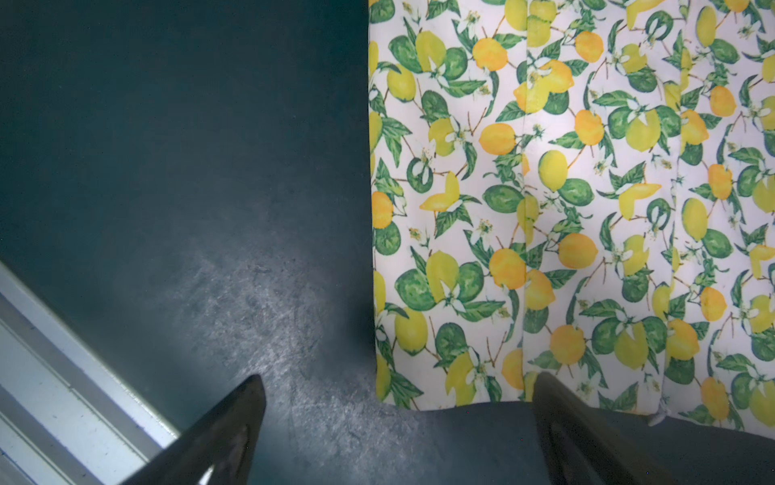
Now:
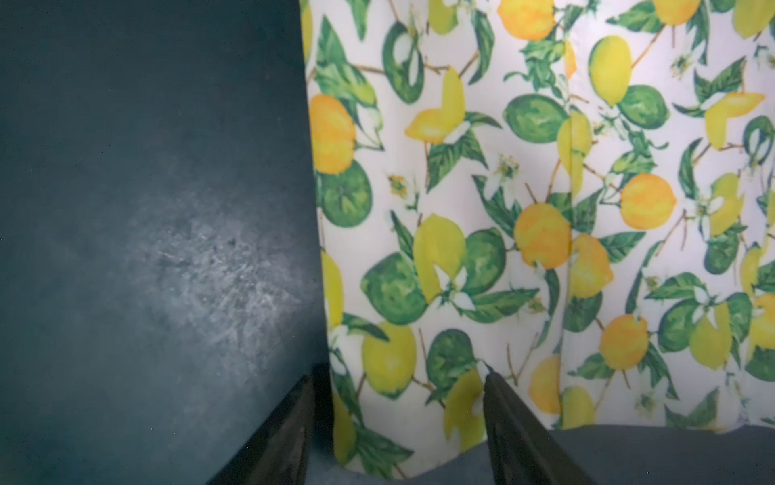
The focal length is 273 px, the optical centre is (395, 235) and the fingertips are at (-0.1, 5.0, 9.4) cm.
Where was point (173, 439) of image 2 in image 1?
[254, 376]
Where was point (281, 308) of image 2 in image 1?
[319, 298]
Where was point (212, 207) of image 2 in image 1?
[284, 240]
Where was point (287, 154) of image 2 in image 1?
[325, 209]
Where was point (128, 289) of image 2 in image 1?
[237, 285]
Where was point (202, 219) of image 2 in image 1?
[278, 247]
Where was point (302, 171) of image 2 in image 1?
[334, 218]
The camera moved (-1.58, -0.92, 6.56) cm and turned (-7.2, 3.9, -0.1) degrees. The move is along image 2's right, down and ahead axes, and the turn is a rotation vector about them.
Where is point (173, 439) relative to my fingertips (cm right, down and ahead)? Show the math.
Match in image 1: (254, 376)
Lens distortion: small
Without the rotation = (254, 376) rotated by (7.2, -3.9, 0.1) degrees = (238, 339)
Disparity in y = 339 − 439 = -100 px
Pixels from centre = 339 − 235 = 104 px
Depth = (focal length × move down − pixels from centre × move ahead) / disparity = (273 × (-0.92) − 104 × 6.56) / (-100) = (-251.16 − 682.24) / (-100) = -933.4 / (-100) = 9.3 cm
Right of the camera ≈ -7.6 cm
Down from the camera ≈ 6.6 cm
Offset = (right, down, depth) − fingertips = (-7.6, 6.6, 9.3) − (-0.1, 5.0, 9.4) = (-7.5, 1.6, -0.1) cm
Is that point where the fingertips would close? no
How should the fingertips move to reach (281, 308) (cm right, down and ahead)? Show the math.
Match in image 1: (319, 298)
Lens distortion: small
Without the rotation = (319, 298) rotated by (7.2, -3.9, 0.1) degrees = (300, 263)
Disparity in y = 263 − 308 = -45 px
Pixels from centre = 263 − 235 = 28 px
Depth = (focal length × move down − pixels from centre × move ahead) / disparity = (273 × (-0.92) − 28 × 6.56) / (-45) = (-251.16 − 183.68) / (-45) = -434.84 / (-45) = 9.7 cm
Right of the camera ≈ -4.1 cm
Down from the camera ≈ 2.4 cm
Offset = (right, down, depth) − fingertips = (-4.1, 2.4, 9.7) − (-0.1, 5.0, 9.4) = (-4.0, -2.6, 0.3) cm
Is that point where the fingertips would close? no
